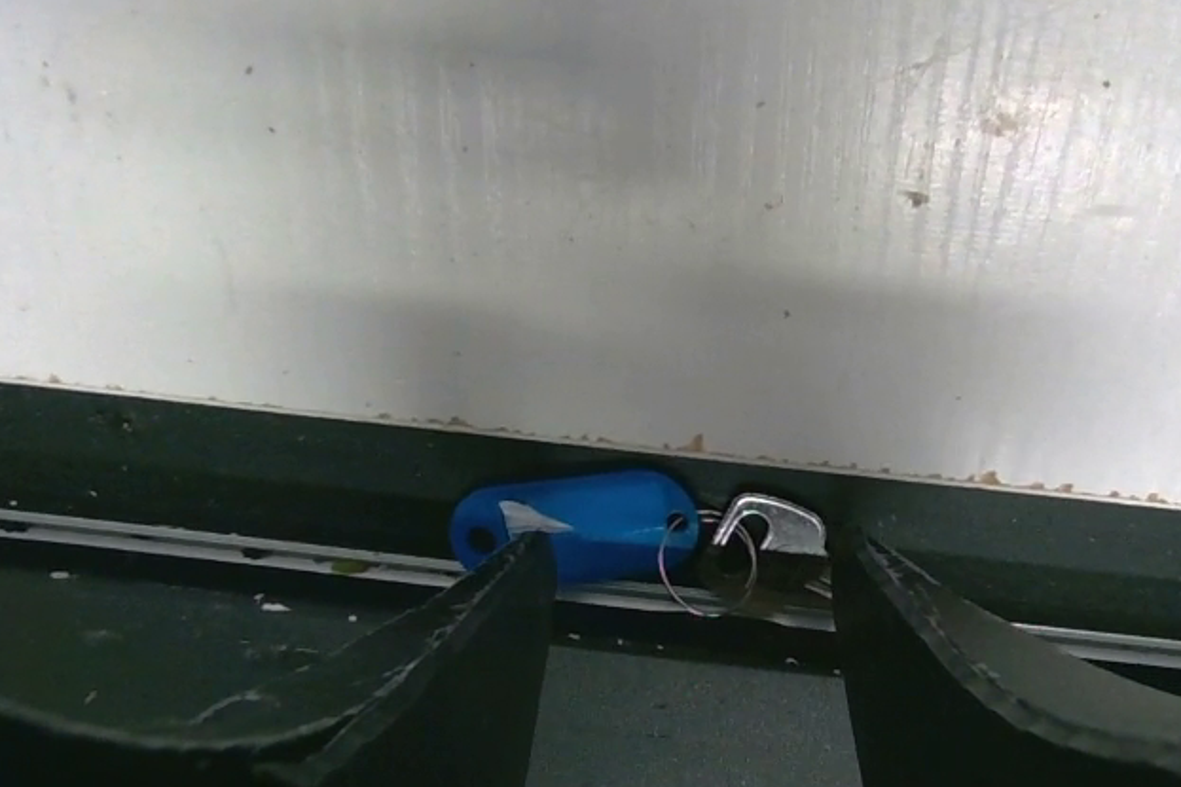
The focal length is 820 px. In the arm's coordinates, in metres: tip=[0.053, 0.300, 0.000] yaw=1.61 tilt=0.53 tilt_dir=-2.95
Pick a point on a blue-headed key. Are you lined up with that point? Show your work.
Blue-headed key: at (579, 518)
Spot straight below the gripper: (691, 542)
Gap right in the image ~ -0.018 m
Gap up in the image ~ 0.010 m
Image right, in the arm's axes = (cos(yaw), sin(yaw)) = (cos(1.61), sin(1.61)) = (-0.039, 0.999)
Image up, in the arm's axes = (-sin(yaw), cos(yaw)) = (-0.999, -0.039)
Move = gap right * image right + gap up * image up = -0.018 * (-0.039, 0.999) + 0.010 * (-0.999, -0.039) = (-0.009, -0.018) m
Target = tip + move = (0.053, 0.300) + (-0.009, -0.018) = (0.044, 0.282) m
Distance to move = sqrt((-0.009)**2 + (-0.018)**2) = 0.02012 m
Lined up (within 0.02 m)? 0.02012 >= 0.02, so no
